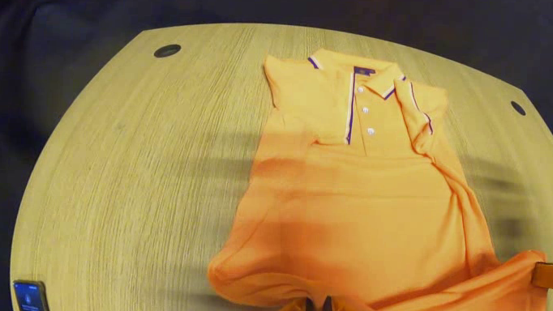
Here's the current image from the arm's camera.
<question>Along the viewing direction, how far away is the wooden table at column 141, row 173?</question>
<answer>Estimated at 29.9 centimeters.</answer>
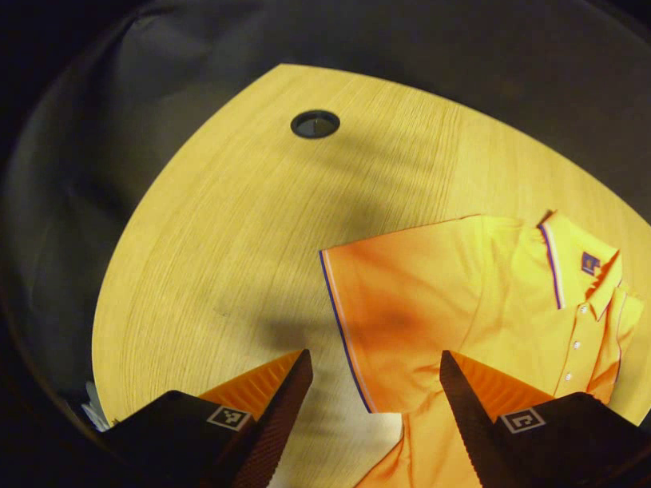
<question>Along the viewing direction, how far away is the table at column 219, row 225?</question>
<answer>Estimated at 23.1 centimeters.</answer>
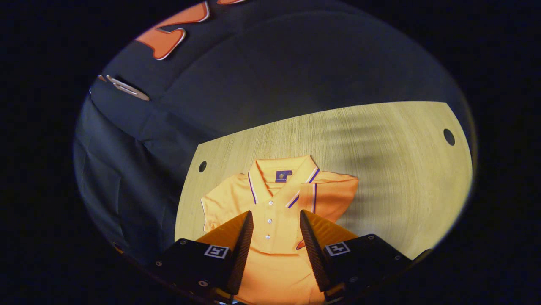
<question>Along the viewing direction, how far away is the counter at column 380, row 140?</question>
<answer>Estimated at 22.0 centimeters.</answer>
